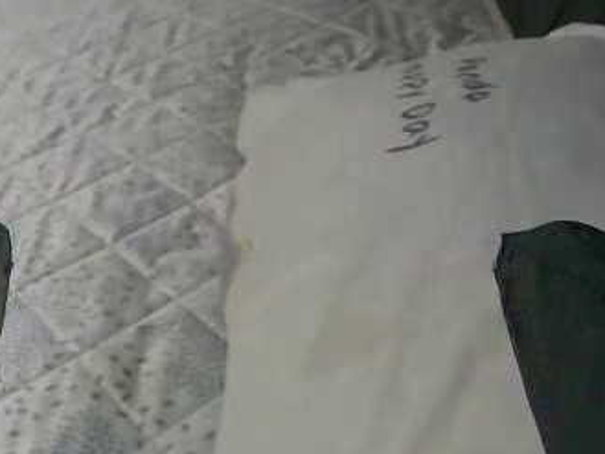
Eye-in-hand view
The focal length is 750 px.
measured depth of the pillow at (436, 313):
0.361 metres
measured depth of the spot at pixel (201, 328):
0.577 metres
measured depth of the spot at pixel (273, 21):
1.000 metres
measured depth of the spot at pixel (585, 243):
0.095 metres
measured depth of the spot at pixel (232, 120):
0.810 metres
